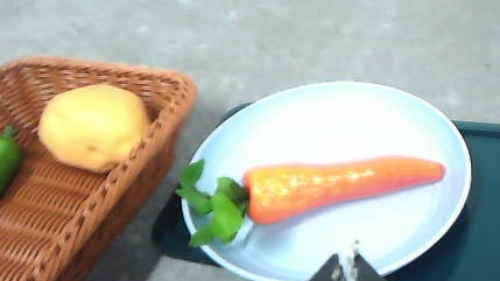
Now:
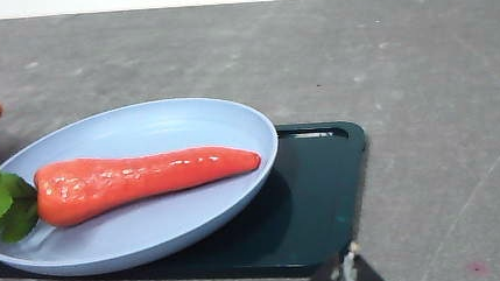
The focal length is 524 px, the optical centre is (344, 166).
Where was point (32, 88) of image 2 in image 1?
[191, 31]
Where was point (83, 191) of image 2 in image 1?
[287, 198]
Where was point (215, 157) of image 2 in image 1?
[403, 167]
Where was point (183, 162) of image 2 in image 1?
[375, 171]
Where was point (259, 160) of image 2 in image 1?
[444, 171]
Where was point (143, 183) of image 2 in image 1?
[340, 192]
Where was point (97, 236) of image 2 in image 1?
[296, 236]
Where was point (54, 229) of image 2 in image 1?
[254, 221]
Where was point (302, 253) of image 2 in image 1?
out of view
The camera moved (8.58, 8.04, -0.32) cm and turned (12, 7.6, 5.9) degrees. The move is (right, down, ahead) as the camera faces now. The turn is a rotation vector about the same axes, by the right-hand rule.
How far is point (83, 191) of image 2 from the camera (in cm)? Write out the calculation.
Match in image 1: (287, 198)
Lens distortion: small
With the camera's turn undone = (287, 198) rotated by (-12, -7.6, -5.9) degrees = (221, 323)
Parallax in x = 221 - 83 = 138 px
Pixels from centre = 221 - 344 = -123 px
Depth = (focal length * move right - pixels from centre * move ahead) / parallax = (524 * 8.58 - (-123) * (-0.32)) / 138 = (4495.92 - 39.36) / 138 = 4456.56 / 138 = 32.3 cm
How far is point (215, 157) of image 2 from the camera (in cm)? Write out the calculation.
Match in image 1: (403, 167)
Lens distortion: small
With the camera's turn undone = (403, 167) rotated by (-12, -7.6, -5.9) degrees = (339, 275)
Parallax in x = 339 - 215 = 124 px
Pixels from centre = 339 - 344 = -5 px
Depth = (focal length * move right - pixels from centre * move ahead) / parallax = (524 * 8.58 - (-5) * (-0.32)) / 124 = (4495.92 - 1.6) / 124 = 4494.32 / 124 = 36.2 cm
